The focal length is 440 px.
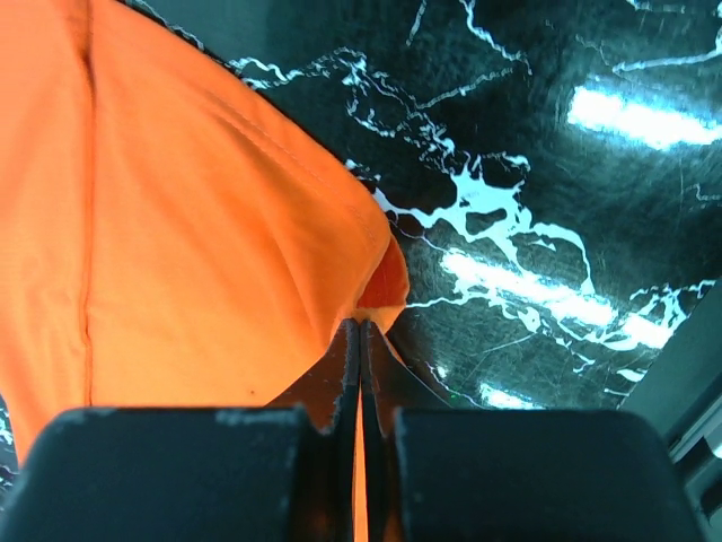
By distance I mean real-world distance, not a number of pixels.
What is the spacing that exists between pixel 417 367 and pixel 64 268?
0.228 metres

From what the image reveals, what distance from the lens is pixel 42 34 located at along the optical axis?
20.3 cm

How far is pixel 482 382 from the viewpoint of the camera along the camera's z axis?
21.8 centimetres

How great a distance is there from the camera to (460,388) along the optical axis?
22.4 cm

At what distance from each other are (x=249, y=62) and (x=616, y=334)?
19.4 cm

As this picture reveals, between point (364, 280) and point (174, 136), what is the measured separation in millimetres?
115

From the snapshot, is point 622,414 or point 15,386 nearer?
point 622,414

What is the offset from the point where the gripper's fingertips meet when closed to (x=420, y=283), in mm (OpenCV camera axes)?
(27, -16, 57)

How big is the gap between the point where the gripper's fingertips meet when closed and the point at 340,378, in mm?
53

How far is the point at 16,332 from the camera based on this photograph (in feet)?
1.057

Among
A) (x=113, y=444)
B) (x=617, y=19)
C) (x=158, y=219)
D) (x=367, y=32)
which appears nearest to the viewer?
(x=113, y=444)

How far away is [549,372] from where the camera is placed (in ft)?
0.670

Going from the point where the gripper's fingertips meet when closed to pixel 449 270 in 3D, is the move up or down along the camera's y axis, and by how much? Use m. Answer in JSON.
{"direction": "up", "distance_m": 0.022}

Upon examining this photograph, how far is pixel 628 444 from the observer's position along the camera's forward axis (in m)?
0.033

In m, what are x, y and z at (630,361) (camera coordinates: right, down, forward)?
(0.114, 0.037, 0.190)

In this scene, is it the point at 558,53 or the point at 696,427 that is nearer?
the point at 558,53

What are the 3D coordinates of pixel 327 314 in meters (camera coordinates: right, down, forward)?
(-0.019, 0.019, 0.220)

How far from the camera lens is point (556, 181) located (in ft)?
0.552

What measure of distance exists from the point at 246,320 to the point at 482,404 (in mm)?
135

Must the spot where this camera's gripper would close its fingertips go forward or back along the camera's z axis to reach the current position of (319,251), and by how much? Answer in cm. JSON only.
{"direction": "forward", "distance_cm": 6.0}

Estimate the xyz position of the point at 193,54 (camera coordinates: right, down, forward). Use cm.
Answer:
(-7.5, -9.6, 19.0)

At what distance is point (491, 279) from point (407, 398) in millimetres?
120

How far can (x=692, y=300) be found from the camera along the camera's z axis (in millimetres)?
171

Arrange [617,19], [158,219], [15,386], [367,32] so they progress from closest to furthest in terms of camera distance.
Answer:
[617,19] → [367,32] → [158,219] → [15,386]

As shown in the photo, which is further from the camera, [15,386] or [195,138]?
[15,386]

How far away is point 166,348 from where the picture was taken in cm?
28.1
